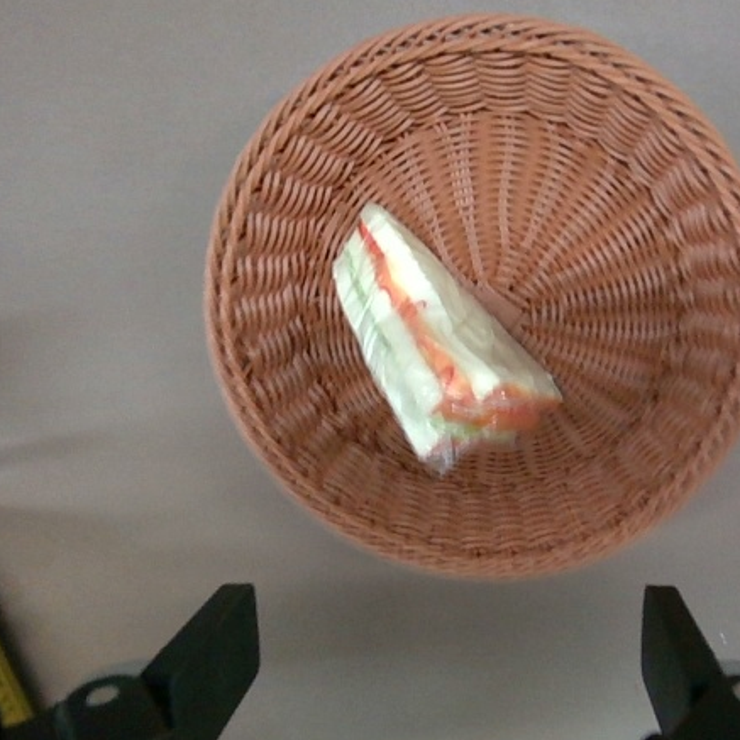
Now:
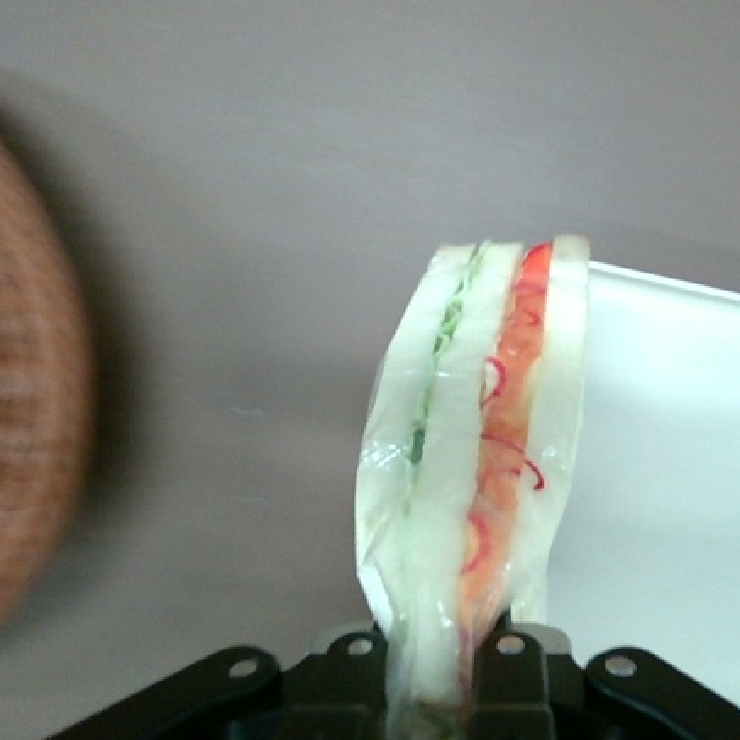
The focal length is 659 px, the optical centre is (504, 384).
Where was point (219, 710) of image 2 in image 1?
on the gripper
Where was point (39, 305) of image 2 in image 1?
[731, 183]
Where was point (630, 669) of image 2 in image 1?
on the gripper
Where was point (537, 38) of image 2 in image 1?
out of view
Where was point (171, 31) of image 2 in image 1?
out of view
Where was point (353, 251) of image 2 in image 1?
out of view
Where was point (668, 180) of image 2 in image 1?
out of view
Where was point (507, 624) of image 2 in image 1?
on the gripper
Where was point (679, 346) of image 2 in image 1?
out of view
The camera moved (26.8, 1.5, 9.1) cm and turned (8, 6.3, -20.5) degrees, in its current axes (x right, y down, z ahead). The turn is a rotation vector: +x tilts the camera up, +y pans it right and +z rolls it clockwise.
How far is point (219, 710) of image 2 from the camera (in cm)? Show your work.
In image 1: it moves with the camera, so can't triangulate
Estimated depth ≈ 10.0 cm
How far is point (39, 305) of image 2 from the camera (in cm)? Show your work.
In image 1: (731, 183)
Lens distortion: small
Without the rotation = (731, 183) rotated by (-8, -6.3, 20.5) degrees = (686, 357)
Disparity in x = 686 - 39 = 647 px
Pixels from centre = 686 - 504 = 182 px
Depth = (focal length · move right - pixels from centre · move ahead) / disparity = (659 · 26.8 - 182 · 9.1) / 647 = (17661.2 - 1656.2) / 647 = 16005 / 647 = 24.7 cm
